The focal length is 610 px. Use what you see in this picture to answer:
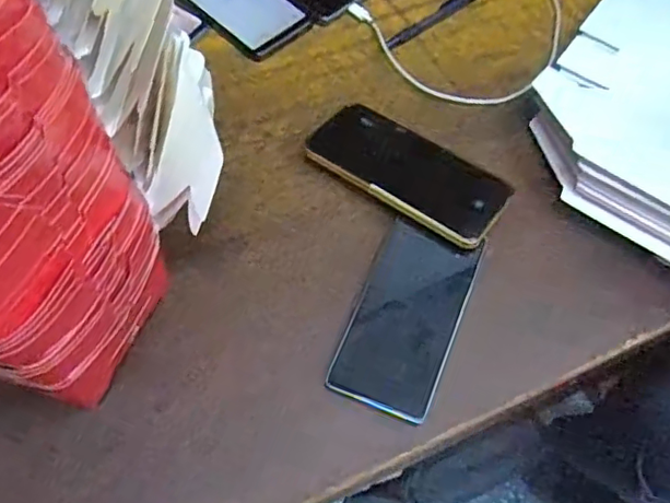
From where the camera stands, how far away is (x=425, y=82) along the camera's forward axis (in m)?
0.588

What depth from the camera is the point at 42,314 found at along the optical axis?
315mm

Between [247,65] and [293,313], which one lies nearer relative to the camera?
[293,313]

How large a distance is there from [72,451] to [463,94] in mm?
448

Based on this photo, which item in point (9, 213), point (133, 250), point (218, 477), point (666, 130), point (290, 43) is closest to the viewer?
point (9, 213)

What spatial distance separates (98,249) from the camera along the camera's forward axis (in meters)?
0.340

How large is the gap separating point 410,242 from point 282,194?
11.5 centimetres

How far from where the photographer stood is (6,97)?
0.766ft

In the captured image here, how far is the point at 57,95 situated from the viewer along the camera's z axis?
0.266m

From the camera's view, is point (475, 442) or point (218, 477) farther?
point (475, 442)

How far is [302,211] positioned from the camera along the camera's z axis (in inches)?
19.93

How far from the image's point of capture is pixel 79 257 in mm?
324

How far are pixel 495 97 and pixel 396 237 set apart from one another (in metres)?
0.191

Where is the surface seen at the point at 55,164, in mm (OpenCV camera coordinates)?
(-126, -39, 277)

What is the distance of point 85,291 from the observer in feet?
1.109

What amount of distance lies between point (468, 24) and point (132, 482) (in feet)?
1.712

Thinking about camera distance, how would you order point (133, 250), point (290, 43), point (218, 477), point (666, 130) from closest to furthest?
1. point (133, 250)
2. point (218, 477)
3. point (666, 130)
4. point (290, 43)

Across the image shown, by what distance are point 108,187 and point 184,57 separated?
12.1 cm

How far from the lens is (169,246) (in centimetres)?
47.3

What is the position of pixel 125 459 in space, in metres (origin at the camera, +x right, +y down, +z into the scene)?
(-0.147, 0.146, 0.428)

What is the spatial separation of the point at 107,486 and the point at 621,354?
385 millimetres

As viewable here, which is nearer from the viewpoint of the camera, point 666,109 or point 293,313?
point 293,313

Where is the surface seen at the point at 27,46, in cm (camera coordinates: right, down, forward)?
(-12.0, -8.0, 24.1)
